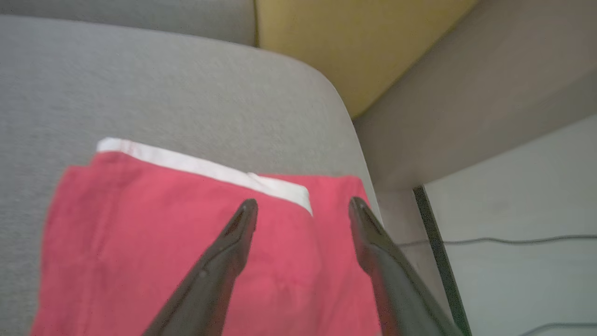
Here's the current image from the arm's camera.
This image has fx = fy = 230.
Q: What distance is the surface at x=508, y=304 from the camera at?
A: About 58.5cm
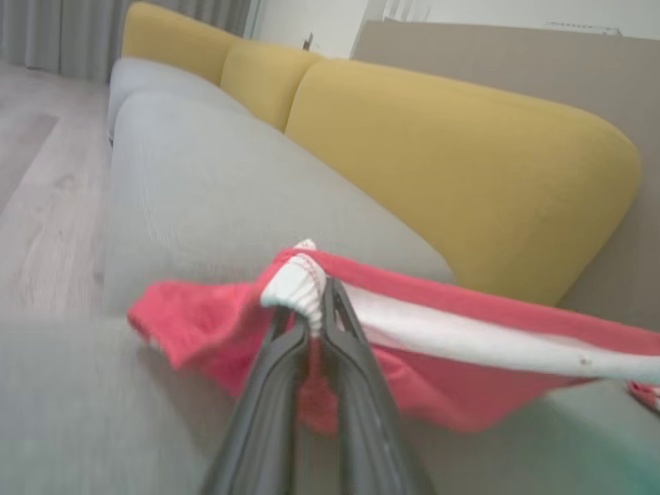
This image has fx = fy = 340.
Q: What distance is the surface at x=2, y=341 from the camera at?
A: About 16.6cm
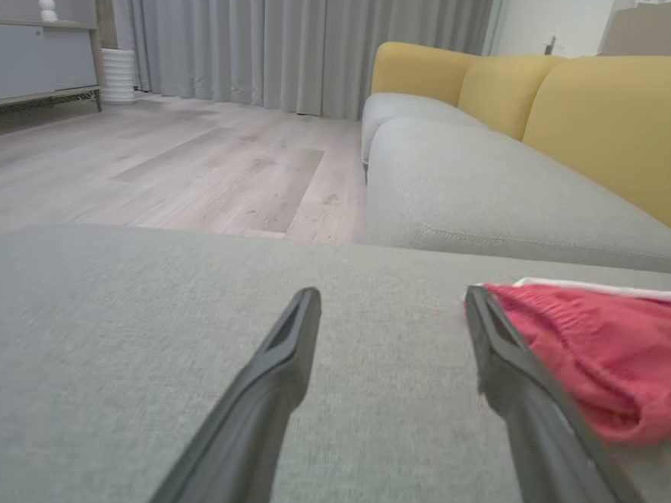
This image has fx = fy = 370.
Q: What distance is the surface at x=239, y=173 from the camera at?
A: About 176.7cm
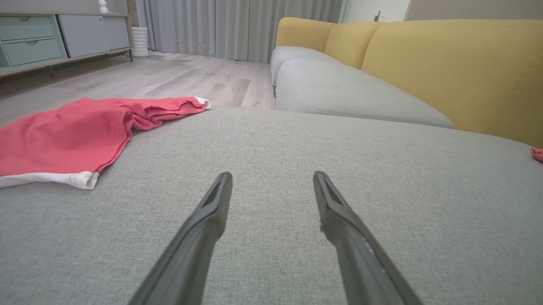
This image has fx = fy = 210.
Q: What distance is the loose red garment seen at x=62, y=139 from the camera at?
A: About 24.9cm
